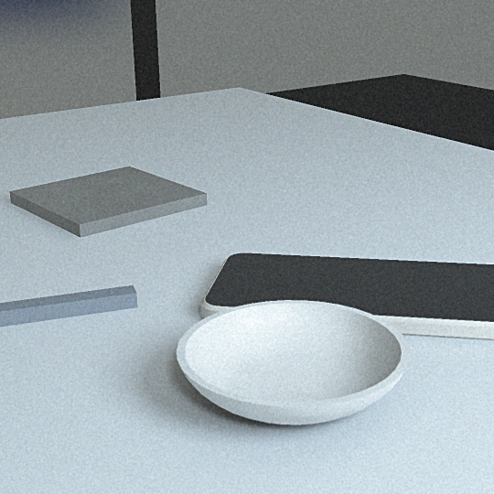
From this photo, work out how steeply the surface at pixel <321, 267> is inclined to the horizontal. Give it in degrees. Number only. 0
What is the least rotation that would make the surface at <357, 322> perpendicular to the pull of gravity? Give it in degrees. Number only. 64
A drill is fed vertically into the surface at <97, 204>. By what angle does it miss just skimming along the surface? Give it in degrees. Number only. 90
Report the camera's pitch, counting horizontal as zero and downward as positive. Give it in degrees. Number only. 20
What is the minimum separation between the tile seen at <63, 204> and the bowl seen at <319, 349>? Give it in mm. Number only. 164
